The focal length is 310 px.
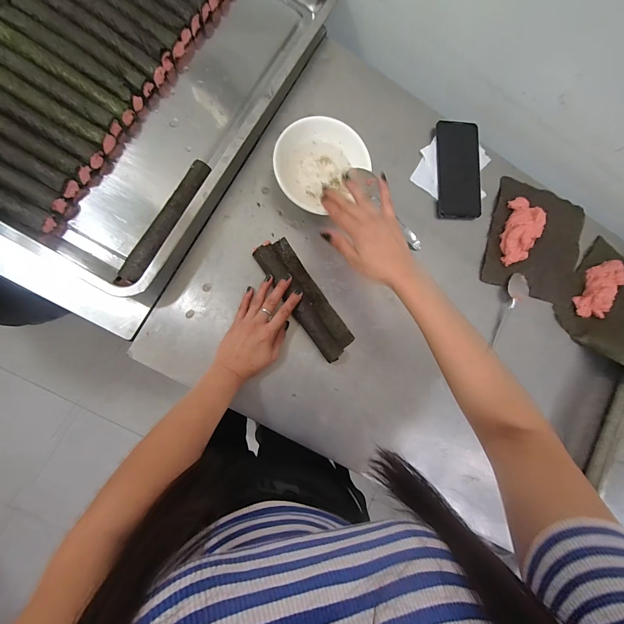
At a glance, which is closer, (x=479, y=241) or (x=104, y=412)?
(x=479, y=241)

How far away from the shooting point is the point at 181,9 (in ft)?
1.48

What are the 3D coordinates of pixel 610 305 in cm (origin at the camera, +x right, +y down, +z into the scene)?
(52.7, -1.1, 54.1)

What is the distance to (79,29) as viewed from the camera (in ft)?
1.39

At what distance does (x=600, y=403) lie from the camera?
0.56m

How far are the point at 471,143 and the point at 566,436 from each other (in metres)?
0.54

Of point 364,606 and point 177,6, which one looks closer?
point 364,606

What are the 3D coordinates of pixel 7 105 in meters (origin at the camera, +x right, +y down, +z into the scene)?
(-0.399, -0.270, 0.402)

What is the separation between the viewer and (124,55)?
0.43 m

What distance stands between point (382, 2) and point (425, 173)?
280mm

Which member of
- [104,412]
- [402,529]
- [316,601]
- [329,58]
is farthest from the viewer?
[104,412]

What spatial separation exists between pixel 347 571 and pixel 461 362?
239mm

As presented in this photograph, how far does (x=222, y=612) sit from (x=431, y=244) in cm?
53.3

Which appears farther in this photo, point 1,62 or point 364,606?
point 1,62

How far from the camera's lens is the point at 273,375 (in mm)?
466

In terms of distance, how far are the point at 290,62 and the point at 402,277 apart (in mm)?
362

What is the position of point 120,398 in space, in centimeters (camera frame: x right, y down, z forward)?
(-72.4, 32.8, 116.2)

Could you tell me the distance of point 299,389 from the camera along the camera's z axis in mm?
472

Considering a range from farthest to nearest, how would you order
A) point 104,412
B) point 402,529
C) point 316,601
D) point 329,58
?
point 104,412
point 329,58
point 402,529
point 316,601

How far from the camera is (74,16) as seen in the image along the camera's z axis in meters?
0.42

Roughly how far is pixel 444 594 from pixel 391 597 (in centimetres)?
2.9

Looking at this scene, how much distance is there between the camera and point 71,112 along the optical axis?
1.369ft

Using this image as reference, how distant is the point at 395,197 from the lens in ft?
1.73
